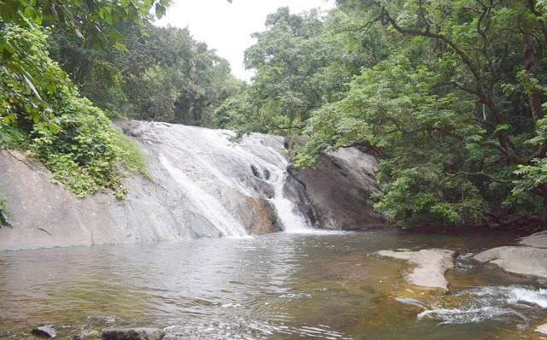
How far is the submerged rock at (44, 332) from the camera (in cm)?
377.3
